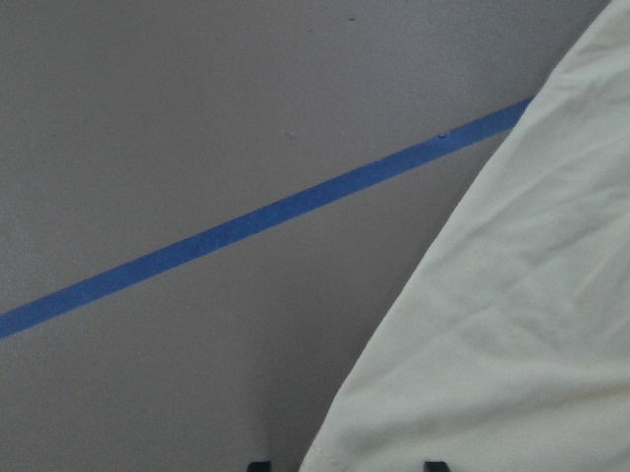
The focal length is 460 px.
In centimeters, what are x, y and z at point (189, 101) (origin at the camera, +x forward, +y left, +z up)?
(21.4, 5.9, 6.4)

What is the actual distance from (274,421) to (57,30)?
0.22m

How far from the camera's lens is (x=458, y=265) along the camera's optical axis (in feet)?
0.58

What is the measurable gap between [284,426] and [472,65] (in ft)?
0.58

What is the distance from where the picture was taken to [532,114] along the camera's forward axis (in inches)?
7.80

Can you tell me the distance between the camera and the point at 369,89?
0.688 ft

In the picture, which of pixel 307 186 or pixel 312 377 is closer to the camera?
pixel 312 377

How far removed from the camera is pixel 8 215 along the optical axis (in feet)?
0.65

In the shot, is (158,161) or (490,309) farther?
(158,161)

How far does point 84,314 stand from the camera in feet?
0.60

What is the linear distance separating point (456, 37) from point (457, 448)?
179 millimetres

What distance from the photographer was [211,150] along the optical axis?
8.03 inches

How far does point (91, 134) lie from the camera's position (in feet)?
0.69

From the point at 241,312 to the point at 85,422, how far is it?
0.07m

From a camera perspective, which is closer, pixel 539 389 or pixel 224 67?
pixel 539 389

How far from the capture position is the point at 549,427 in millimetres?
155

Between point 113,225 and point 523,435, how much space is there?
17.7 centimetres

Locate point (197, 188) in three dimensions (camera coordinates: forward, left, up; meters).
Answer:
(0.198, 0.051, 0.022)

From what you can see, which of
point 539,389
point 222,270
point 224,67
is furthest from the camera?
point 224,67

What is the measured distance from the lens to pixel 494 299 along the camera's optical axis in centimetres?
17.2

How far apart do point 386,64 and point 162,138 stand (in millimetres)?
109

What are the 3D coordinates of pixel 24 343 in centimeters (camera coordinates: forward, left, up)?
(18.0, 11.5, -4.1)

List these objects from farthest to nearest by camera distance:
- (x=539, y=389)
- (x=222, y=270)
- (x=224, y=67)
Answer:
(x=224, y=67) > (x=222, y=270) > (x=539, y=389)
